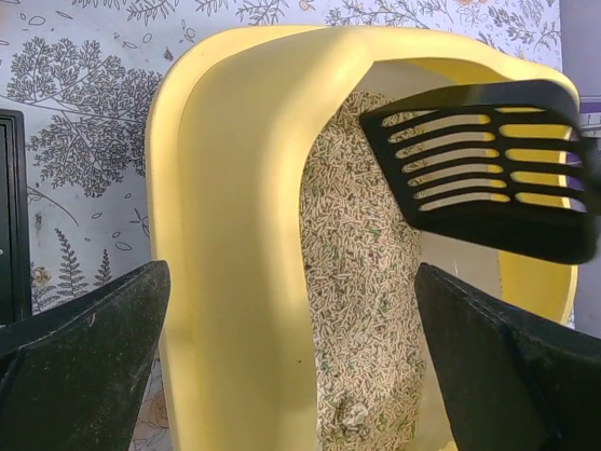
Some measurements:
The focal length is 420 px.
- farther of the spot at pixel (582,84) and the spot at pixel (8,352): the spot at pixel (582,84)
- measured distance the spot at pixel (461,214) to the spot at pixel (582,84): 537mm
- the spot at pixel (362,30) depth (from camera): 161mm
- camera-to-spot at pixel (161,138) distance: 176mm
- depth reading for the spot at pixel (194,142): 168mm
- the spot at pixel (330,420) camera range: 333mm
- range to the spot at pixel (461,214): 246mm
